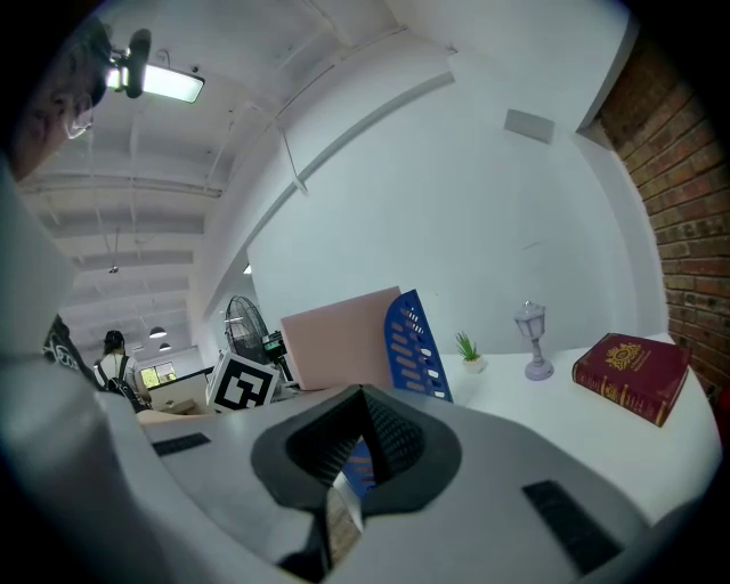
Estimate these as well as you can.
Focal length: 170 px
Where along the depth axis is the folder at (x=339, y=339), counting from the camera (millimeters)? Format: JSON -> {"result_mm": 261}
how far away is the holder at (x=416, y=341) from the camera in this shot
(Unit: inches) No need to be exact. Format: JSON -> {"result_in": 12}
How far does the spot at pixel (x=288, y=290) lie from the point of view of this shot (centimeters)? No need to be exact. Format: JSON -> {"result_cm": 129}
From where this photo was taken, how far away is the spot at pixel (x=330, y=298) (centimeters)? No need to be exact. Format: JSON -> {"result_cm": 108}
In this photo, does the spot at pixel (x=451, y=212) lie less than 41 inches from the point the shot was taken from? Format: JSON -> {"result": true}
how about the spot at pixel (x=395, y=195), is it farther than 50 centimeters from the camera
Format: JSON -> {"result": true}
